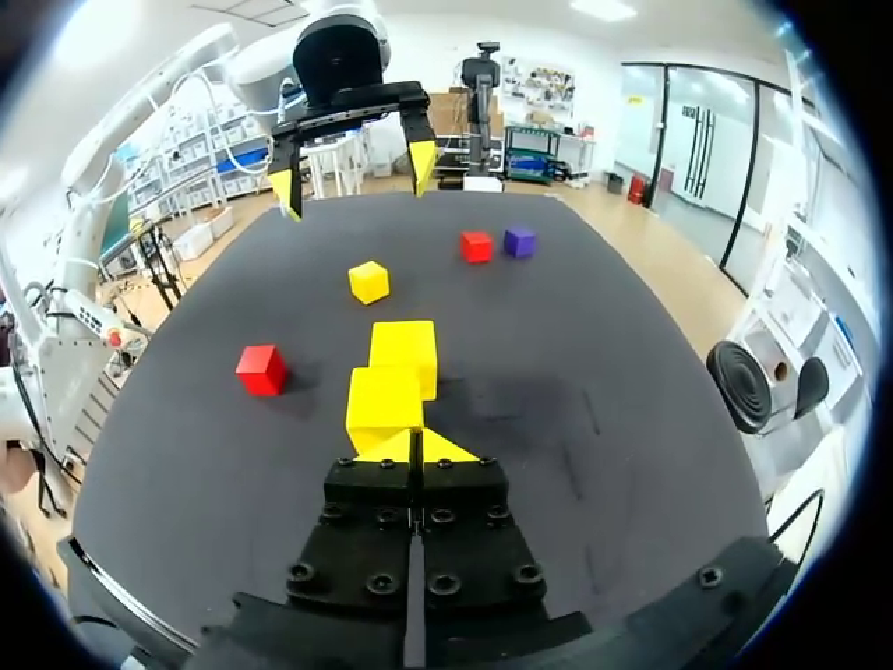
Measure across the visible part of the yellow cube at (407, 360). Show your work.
Physical size ≈ 3.1 cm
Endpoints: (369, 360), (437, 360)
Apparent size = 437 - 369 = 68 px
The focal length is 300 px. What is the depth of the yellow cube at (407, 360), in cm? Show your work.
Depth = focal length · physical size / apparent size = 300 · 3.1 / 68 = 13.7 cm
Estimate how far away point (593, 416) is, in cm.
19.6
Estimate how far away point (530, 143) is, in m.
3.37
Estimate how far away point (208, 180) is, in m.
2.79
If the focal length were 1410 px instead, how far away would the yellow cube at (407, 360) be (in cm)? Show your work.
Depth = focal length · physical size / apparent size = 1410 · 3.1 / 68 = 64.3 cm
